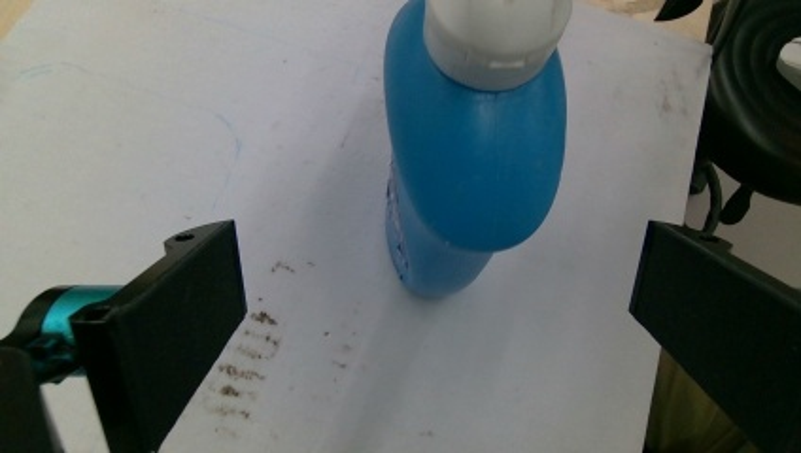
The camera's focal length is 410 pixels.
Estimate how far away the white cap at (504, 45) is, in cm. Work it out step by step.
Physical size ≈ 2.8 cm
Endpoints: (427, 45), (554, 45)
Size in pixels = 554 - 427 = 127 px
Depth = focal length · physical size / size in pixels = 410 · 2.8 / 127 = 9.0 cm
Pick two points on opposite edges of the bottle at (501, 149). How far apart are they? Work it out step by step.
Physical size ≈ 4.6 cm
Endpoints: (393, 149), (563, 149)
Size in pixels = 563 - 393 = 170 px
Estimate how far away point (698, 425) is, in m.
0.358
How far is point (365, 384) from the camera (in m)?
0.240
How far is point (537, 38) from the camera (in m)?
0.085
